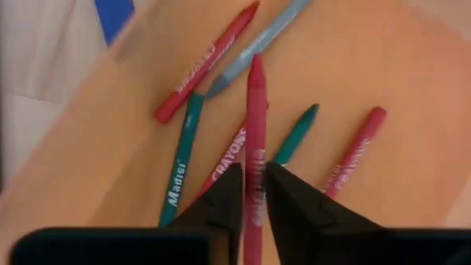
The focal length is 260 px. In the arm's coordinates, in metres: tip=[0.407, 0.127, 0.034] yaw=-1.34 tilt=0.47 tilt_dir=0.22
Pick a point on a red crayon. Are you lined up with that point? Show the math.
Red crayon: pixel (255, 126)
Spot straight below the gripper: (252, 172)
Offset right in the picture ≈ 0.000 m
Offset up in the picture ≈ 0.017 m
Picture right, in the arm's axes = (cos(yaw), sin(yaw)) = (cos(-1.34), sin(-1.34)) = (0.229, -0.973)
Picture up, in the arm's axes = (-sin(yaw), cos(yaw)) = (0.973, 0.229)
Move = offset right × picture right + offset up × picture up = 0.000 × (0.229, -0.973) + 0.017 × (0.973, 0.229) = (0.017, 0.004) m
Target = tip + move = (0.407, 0.127) + (0.017, 0.004) = (0.424, 0.131) m
Length of the move = √(0.017² + 0.004²) = 0.017 m
Lined up (within 0.02 m)? 0.017 < 0.02, so yes
